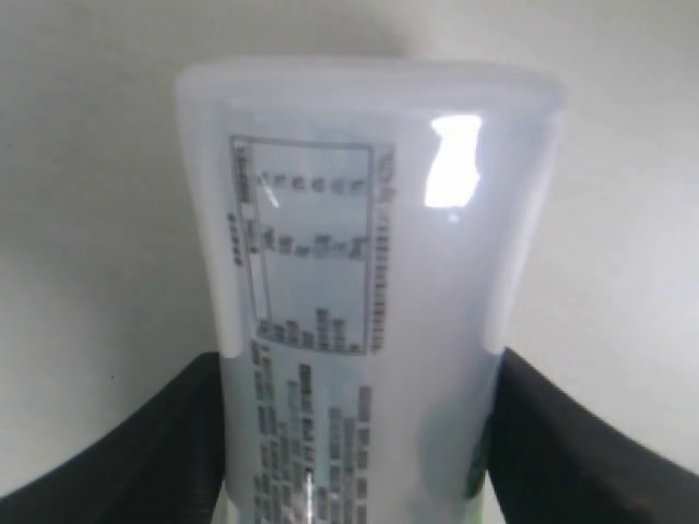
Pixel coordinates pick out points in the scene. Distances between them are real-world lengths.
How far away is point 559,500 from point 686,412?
0.371 feet

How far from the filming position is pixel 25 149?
13.2cm

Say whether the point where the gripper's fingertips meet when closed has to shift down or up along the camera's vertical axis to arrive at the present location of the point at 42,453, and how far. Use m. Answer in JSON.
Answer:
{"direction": "down", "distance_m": 0.032}

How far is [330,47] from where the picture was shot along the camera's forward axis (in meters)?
0.123

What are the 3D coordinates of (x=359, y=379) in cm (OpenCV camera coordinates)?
(0.2, 2.1, 8.3)

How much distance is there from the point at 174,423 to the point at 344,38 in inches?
3.44

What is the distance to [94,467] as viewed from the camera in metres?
0.074

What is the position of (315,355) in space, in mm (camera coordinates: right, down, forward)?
(-5, 17, 82)

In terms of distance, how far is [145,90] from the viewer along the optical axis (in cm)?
12.7

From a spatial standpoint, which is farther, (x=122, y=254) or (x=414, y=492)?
(x=122, y=254)

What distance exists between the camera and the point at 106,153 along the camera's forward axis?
0.133 metres

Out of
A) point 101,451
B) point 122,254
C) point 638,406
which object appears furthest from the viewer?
point 638,406

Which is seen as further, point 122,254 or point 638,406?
point 638,406

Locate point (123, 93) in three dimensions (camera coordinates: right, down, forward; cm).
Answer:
(-5.3, -3.5, 12.7)

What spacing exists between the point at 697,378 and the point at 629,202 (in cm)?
6.3

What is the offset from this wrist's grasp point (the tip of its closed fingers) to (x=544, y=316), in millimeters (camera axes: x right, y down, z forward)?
(53, -13, 31)

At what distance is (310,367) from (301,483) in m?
0.023

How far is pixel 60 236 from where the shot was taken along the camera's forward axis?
5.55 inches

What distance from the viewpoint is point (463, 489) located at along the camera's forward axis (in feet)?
0.329

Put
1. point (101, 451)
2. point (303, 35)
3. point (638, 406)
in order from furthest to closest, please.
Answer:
point (638, 406) → point (303, 35) → point (101, 451)

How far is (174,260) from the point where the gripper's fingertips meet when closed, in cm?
6.1

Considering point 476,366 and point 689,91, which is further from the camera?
point 689,91

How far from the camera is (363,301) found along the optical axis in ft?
0.257

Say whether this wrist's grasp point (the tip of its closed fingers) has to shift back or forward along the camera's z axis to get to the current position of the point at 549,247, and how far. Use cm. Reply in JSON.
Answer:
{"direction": "forward", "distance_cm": 2.3}

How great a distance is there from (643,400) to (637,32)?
0.347ft

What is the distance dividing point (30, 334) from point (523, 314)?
0.138 metres

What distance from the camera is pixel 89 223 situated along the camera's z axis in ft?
0.459
